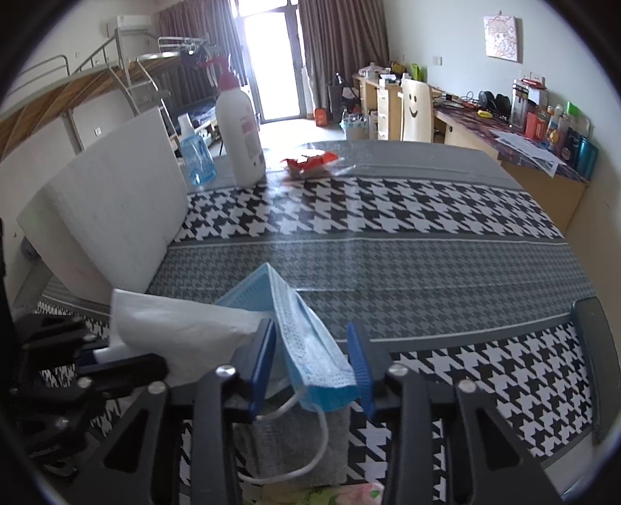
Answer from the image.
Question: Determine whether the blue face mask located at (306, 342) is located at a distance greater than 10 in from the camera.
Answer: No.

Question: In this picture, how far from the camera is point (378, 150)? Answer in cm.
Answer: 37

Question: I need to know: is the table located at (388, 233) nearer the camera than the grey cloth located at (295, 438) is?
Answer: No.

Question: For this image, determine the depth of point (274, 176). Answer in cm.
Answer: 34

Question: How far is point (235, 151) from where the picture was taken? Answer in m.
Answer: 0.28

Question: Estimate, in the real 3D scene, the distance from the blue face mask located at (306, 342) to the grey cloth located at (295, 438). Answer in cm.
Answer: 5

